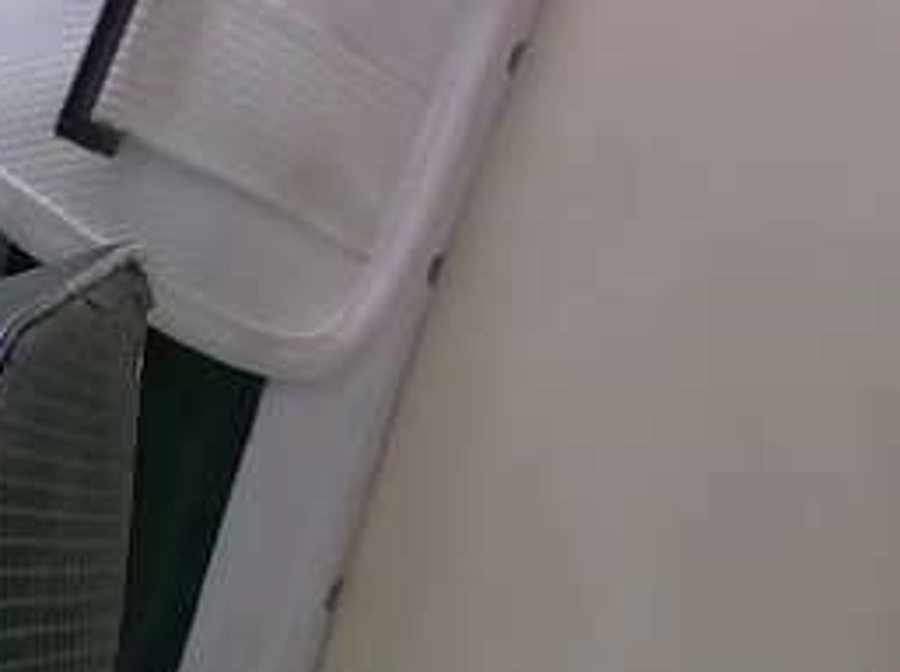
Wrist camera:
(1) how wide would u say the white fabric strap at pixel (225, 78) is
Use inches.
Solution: 0.9
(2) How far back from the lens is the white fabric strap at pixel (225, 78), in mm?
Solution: 175
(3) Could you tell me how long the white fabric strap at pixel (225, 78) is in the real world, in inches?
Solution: 1.7
